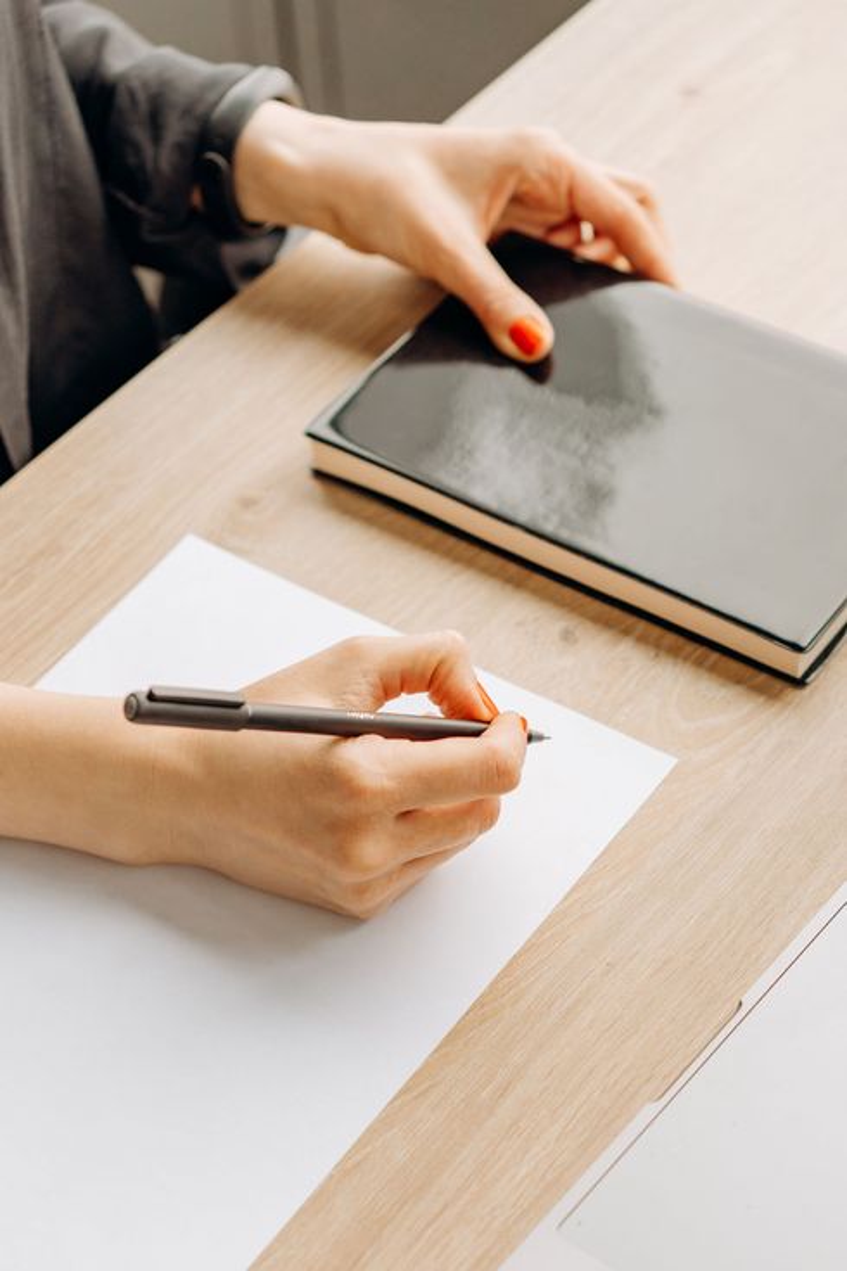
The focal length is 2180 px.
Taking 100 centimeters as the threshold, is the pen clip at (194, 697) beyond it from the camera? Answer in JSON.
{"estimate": false}
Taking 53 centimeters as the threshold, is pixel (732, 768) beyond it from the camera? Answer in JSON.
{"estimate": true}
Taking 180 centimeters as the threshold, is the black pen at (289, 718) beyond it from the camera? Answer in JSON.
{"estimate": false}
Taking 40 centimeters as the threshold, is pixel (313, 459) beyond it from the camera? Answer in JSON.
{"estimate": true}
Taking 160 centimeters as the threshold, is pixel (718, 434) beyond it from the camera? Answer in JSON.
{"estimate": false}
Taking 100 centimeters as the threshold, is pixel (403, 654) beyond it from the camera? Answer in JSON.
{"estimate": false}
